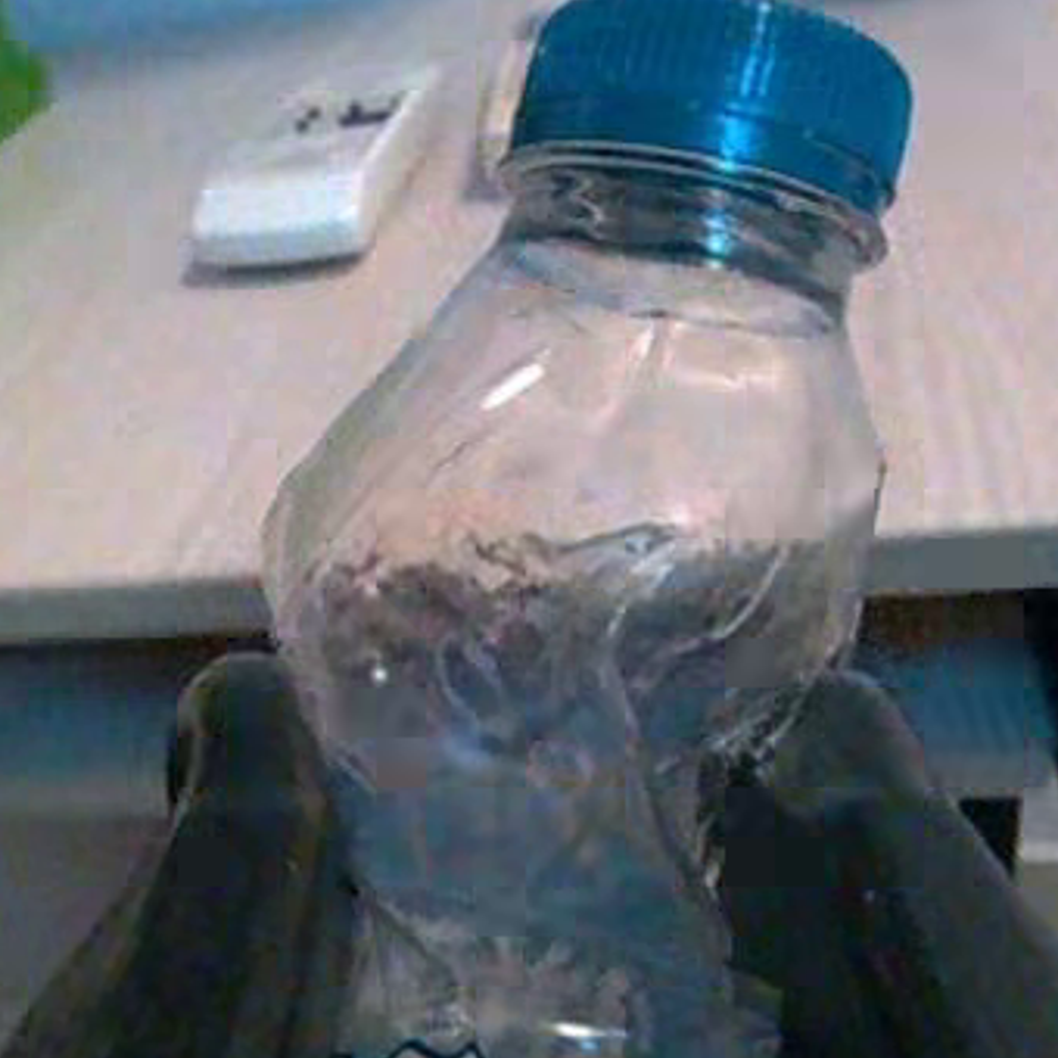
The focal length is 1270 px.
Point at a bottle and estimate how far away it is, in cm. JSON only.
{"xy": [567, 552], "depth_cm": 7.8}
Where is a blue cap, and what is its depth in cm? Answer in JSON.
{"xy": [726, 79], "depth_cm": 7.2}
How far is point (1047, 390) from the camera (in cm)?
23.5
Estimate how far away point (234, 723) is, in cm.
8.5
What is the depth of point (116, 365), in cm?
31.4
